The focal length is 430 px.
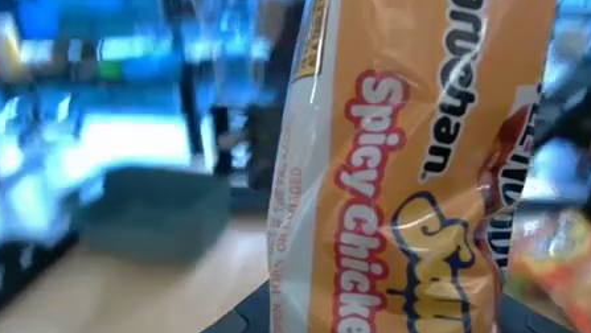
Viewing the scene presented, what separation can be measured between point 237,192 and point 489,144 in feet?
2.06

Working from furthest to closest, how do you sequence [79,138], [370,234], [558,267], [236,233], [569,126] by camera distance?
[79,138]
[236,233]
[569,126]
[558,267]
[370,234]

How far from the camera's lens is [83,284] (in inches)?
20.92

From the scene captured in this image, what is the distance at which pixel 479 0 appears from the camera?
0.201ft

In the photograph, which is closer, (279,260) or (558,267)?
(279,260)

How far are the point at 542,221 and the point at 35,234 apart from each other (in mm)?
666

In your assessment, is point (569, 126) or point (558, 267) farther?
point (569, 126)

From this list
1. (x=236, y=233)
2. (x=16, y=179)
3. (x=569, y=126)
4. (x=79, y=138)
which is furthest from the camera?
(x=79, y=138)

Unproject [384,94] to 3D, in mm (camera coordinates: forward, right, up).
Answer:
(61, 13, 10)

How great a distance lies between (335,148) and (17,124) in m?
4.02

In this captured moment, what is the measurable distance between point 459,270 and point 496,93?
1.03 inches

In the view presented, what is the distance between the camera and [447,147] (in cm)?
6.0

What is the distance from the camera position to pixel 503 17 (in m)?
0.06

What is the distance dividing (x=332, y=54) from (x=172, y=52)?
6.820 feet

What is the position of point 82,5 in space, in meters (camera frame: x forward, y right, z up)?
(3.168, -1.477, 1.113)

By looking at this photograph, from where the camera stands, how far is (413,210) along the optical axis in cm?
5.9

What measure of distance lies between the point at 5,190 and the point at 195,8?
1606 mm

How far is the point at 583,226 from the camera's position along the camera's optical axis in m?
0.47

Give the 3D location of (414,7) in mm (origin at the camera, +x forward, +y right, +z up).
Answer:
(62, 17, 23)

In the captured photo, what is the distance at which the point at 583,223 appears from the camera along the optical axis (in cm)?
47.4

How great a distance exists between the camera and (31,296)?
1.697ft

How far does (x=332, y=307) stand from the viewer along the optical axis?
58mm

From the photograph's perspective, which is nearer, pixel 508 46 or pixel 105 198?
pixel 508 46
